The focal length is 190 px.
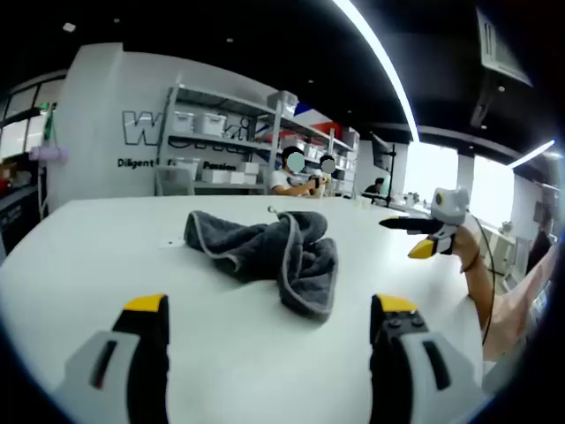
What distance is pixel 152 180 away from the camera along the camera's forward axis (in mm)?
2007

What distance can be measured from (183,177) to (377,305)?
1.366m

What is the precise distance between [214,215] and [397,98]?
14.169 ft

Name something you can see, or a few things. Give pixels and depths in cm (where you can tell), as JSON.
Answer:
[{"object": "white table", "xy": [106, 256]}, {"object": "grey towel", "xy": [269, 252], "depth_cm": 26.5}, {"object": "table stand metal shelves", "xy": [237, 146]}]

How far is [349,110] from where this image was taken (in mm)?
4083

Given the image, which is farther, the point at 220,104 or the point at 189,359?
the point at 220,104

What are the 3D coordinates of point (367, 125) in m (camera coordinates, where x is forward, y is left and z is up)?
(5.044, -2.938, 2.814)

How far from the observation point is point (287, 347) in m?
0.157

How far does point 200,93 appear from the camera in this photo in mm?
1701

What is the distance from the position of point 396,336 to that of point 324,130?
5077 mm

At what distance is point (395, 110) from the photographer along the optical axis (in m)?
3.409

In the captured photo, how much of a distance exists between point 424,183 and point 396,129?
75.84 inches

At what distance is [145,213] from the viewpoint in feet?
1.693

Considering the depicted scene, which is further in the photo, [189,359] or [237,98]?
[237,98]

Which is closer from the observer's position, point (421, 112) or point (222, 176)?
point (222, 176)

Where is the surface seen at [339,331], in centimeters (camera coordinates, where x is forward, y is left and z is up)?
(18.3, -7.6, -14.6)

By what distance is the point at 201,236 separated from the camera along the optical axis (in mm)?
302

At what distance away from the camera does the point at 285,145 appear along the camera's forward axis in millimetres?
3089
